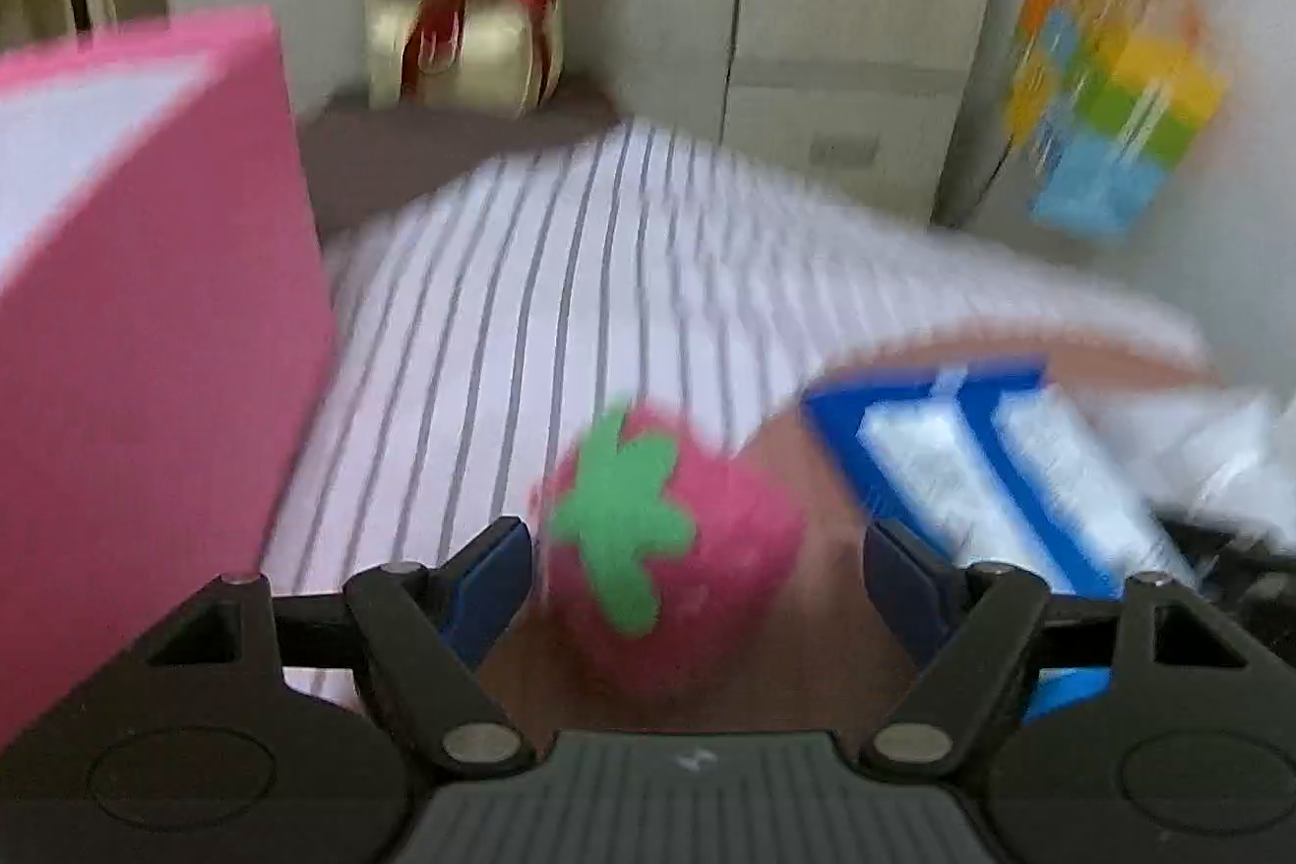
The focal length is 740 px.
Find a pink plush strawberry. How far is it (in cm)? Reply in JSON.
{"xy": [670, 544], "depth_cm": 14.3}
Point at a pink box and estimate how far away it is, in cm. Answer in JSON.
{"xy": [101, 447], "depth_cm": 9.7}
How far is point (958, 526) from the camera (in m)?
0.164
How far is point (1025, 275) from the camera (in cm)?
32.4
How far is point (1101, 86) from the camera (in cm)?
50.1
